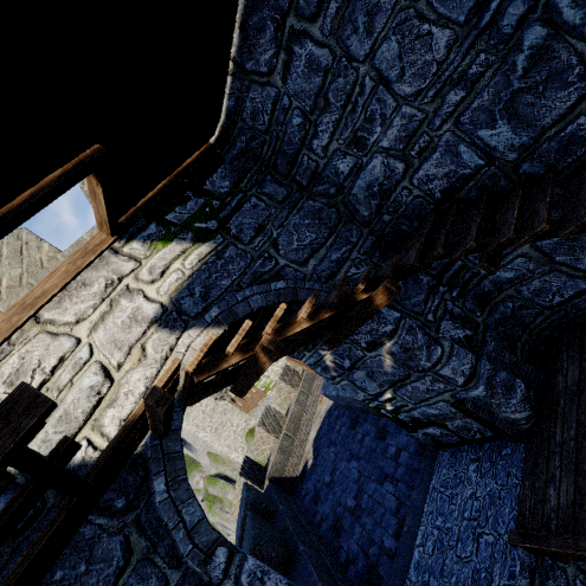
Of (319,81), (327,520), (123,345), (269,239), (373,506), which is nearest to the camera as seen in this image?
(123,345)

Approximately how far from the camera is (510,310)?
569cm

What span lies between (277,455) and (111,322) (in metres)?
11.6

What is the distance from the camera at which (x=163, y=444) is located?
12.2 ft

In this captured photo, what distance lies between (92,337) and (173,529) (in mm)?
2030

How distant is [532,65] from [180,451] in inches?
194

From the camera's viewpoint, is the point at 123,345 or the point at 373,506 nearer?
the point at 123,345

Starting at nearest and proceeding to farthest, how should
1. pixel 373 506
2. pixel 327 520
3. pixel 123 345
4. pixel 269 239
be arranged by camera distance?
pixel 123 345 → pixel 269 239 → pixel 373 506 → pixel 327 520

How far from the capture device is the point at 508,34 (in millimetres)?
3365

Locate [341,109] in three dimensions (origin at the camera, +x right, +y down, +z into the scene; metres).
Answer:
(0.60, -2.29, 4.62)

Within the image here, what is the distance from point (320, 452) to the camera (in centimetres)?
1312

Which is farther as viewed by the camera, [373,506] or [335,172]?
[373,506]

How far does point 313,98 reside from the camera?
185 inches

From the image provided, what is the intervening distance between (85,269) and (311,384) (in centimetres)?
1496

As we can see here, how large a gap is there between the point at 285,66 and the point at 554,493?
583cm

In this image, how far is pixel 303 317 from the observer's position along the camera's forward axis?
11.9 ft

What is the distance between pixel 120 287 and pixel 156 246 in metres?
0.69

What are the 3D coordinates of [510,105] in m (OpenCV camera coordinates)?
(2.20, -1.90, 3.78)

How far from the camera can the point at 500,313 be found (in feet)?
18.9

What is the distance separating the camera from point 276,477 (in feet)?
44.2

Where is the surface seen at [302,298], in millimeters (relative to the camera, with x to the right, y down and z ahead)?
(119, 65, 4892)

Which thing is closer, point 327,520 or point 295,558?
point 295,558

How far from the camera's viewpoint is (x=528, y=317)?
18.6ft
